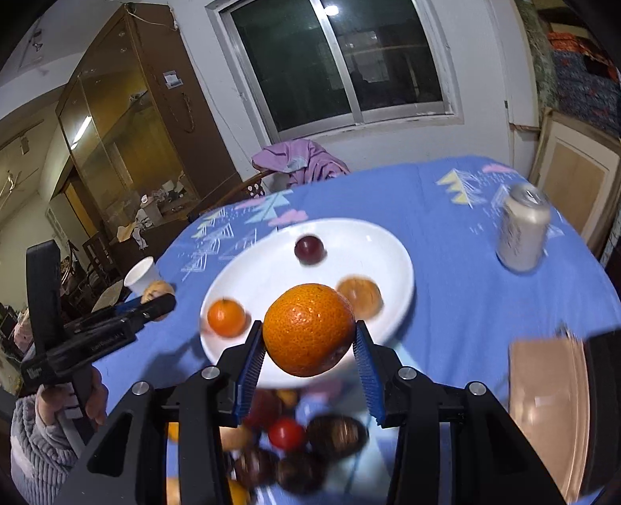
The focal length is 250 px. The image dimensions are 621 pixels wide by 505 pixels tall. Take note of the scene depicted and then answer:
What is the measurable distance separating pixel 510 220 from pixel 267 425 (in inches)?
11.98

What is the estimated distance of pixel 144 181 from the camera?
1370mm

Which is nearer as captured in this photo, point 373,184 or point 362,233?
point 362,233

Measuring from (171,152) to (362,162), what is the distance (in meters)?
1.038

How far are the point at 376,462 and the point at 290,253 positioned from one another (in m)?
0.297

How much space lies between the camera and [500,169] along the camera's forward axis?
0.381m

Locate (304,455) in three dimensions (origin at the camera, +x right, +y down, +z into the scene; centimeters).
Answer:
(-0.4, 15.0, 13.6)

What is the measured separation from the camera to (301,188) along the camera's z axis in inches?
22.74

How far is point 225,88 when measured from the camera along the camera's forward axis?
1152 mm

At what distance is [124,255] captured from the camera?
1397 mm

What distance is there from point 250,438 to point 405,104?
1.513 m

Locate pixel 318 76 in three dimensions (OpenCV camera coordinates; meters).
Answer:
(0.046, -1.025, 1.153)

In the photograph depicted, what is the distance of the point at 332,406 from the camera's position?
0.596 ft

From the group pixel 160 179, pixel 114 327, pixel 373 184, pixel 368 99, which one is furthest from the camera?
pixel 160 179

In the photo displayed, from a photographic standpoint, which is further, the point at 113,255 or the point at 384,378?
the point at 113,255

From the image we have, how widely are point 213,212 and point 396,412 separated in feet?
2.450

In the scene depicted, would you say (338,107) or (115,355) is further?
(338,107)

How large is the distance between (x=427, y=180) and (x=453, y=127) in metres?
0.942

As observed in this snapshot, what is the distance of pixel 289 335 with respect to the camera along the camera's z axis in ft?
0.327

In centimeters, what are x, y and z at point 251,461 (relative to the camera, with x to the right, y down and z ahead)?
(-4.6, 15.9, 13.3)

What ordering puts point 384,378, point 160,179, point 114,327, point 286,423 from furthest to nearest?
1. point 160,179
2. point 286,423
3. point 114,327
4. point 384,378

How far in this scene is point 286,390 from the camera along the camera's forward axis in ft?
0.611

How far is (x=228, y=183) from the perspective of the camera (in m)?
1.389
